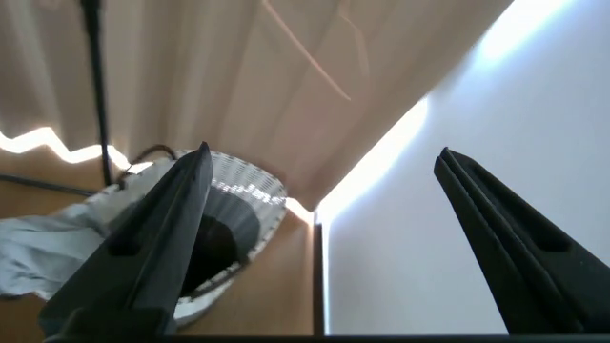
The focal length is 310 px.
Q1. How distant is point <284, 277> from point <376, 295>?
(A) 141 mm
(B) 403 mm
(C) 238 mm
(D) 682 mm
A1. B

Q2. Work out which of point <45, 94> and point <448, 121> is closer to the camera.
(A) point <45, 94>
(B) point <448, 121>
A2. B

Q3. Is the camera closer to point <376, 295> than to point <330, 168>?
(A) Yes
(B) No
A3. A

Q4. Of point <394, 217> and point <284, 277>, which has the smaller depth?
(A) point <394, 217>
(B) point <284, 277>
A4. A

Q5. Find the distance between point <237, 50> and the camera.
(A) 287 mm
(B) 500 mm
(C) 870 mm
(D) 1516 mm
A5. C

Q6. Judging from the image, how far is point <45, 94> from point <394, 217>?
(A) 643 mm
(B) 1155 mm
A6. B

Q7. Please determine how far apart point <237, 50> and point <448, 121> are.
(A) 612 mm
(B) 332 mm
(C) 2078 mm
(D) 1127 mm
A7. A

